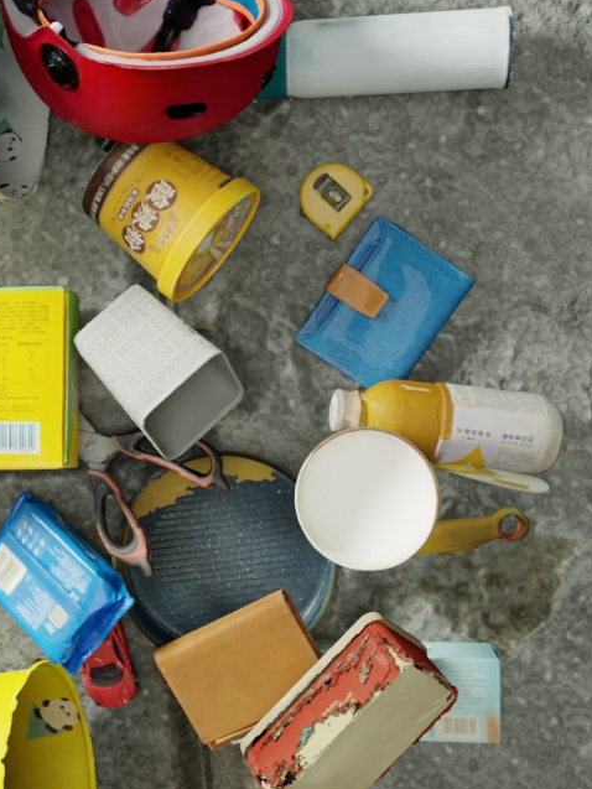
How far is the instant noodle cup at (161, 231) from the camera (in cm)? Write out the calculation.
Endpoints: (100, 163), (229, 255)
Actual size ≈ 13.5 cm
Size in the image = √((229 - 100)² + (255 - 163)²) = 158 px
Focal length ≈ 1140 px
Distance = focal length × actual size / size in the image = 1140 × 13.5 / 158 = 97.4 cm
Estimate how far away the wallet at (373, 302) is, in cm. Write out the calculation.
Endpoints: (427, 247), (339, 371)
Actual size ≈ 13.2 cm
Size in the image = √((427 - 339)² + (371 - 247)²) = 152 px
Distance = focal length × actual size / size in the image = 1140 × 13.2 / 152 = 99.0 cm
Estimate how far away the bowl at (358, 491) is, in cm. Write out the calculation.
Endpoints: (294, 499), (439, 499)
Actual size ≈ 11.8 cm
Size in the image = 439 - 294 = 145 px
Distance = focal length × actual size / size in the image = 1140 × 11.8 / 145 = 92.8 cm
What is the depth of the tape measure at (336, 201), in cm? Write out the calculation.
Endpoints: (354, 170), (309, 221)
Actual size ≈ 5.9 cm
Size in the image = √((354 - 309)² + (221 - 170)²) = 68 px
Distance = focal length × actual size / size in the image = 1140 × 5.9 / 68 = 98.9 cm
